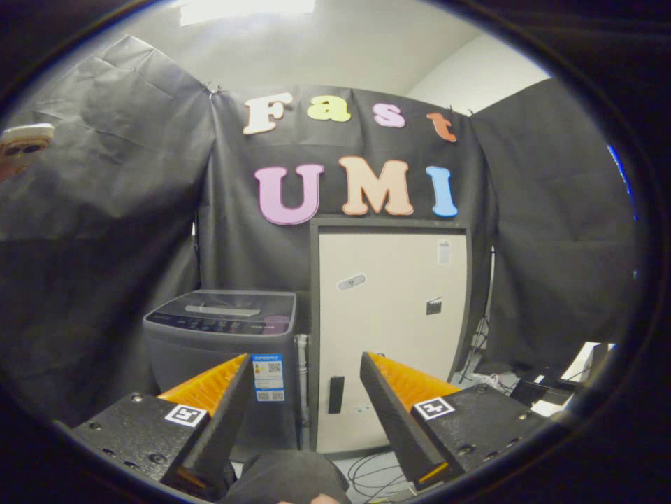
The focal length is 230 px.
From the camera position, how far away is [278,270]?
0.928 metres

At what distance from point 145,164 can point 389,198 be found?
0.952 m

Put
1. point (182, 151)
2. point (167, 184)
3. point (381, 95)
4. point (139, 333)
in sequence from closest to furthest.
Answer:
point (139, 333) → point (167, 184) → point (182, 151) → point (381, 95)

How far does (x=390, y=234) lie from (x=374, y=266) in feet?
0.251

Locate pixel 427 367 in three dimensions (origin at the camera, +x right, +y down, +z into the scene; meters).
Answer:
(0.233, 0.315, 0.458)

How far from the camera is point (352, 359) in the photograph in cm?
42.5

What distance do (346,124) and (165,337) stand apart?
1.189 metres

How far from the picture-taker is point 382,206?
95.2cm

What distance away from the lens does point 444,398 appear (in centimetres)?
6.9

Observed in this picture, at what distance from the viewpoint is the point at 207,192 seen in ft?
2.668

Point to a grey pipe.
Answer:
(302, 378)

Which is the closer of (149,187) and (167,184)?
(149,187)

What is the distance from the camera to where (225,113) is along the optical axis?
870mm

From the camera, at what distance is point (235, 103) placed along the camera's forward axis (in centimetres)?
88.2

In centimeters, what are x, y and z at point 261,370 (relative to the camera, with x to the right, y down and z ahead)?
(-14.5, 27.8, 39.2)

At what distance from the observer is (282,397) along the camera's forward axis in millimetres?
407

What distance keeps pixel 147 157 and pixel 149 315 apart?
57.5 centimetres

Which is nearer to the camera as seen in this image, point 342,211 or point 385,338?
point 385,338

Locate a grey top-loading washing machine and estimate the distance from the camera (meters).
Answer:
(222,350), 0.373 meters
